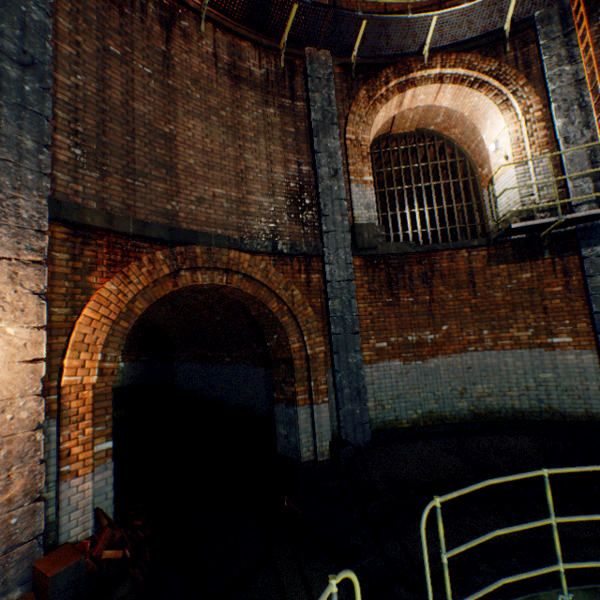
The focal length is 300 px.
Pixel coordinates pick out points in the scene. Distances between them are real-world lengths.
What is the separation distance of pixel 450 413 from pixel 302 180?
630 centimetres

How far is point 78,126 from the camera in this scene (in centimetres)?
436

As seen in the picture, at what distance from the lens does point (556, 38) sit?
264 inches

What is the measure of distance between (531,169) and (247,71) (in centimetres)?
682

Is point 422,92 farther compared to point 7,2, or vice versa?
point 422,92

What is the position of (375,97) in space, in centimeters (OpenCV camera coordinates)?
(191, -514, 760)

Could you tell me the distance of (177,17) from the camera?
19.4ft

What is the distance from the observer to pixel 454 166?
33.5ft

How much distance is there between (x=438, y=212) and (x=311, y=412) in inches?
575

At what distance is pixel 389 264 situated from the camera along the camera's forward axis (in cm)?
716

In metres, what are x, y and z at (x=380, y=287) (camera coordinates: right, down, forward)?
(1.89, -0.30, 7.06)

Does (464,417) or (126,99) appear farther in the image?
(464,417)

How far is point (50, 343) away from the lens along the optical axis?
376 centimetres

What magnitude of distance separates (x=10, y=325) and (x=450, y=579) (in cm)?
573

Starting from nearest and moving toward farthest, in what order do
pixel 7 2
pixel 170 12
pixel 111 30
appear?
pixel 7 2, pixel 111 30, pixel 170 12

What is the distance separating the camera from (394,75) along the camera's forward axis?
25.0ft

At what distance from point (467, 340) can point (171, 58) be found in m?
8.47

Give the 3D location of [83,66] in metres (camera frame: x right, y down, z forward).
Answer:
(-3.27, -3.54, 4.54)

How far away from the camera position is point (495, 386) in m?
6.71

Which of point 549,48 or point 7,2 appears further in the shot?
point 549,48

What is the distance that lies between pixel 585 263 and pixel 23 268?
953 cm

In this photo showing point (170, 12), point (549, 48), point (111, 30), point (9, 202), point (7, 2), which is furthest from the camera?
point (549, 48)

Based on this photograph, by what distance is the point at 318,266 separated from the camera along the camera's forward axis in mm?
6781
